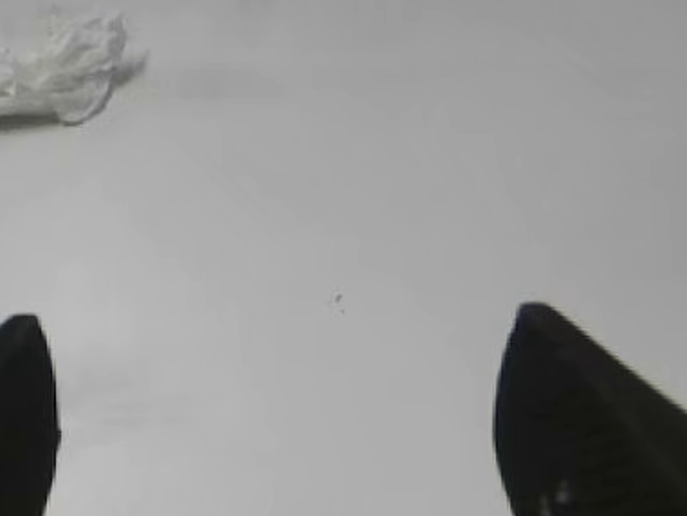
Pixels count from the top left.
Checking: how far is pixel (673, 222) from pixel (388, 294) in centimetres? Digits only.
12.7

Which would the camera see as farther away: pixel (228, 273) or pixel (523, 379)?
pixel (228, 273)

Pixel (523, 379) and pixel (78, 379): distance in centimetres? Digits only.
25.9

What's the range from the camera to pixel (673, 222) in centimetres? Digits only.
38.6

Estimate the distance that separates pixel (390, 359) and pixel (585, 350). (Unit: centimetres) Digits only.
24.5

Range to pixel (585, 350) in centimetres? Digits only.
10.7

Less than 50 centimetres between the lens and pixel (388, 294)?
yep

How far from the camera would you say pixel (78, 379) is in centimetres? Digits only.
33.8

